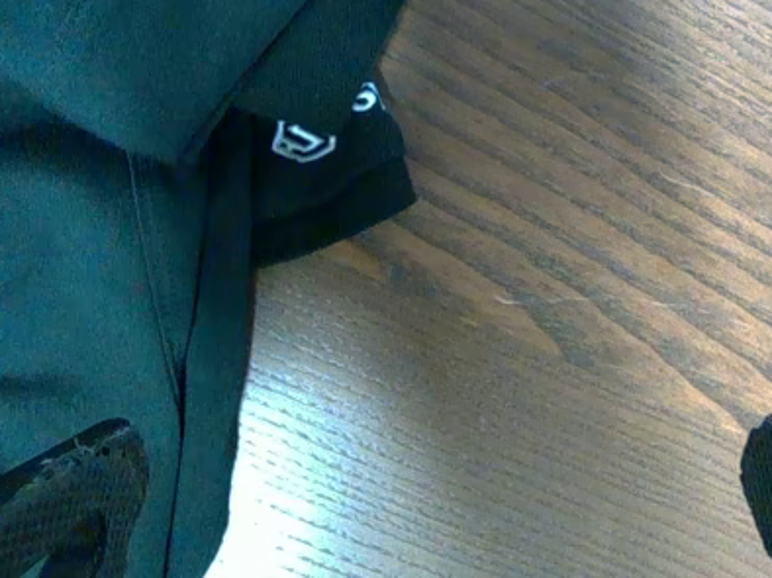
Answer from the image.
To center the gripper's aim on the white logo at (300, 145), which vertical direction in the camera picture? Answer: up
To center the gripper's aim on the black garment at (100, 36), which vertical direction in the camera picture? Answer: up
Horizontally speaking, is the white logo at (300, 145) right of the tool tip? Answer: no
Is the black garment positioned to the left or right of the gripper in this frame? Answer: left
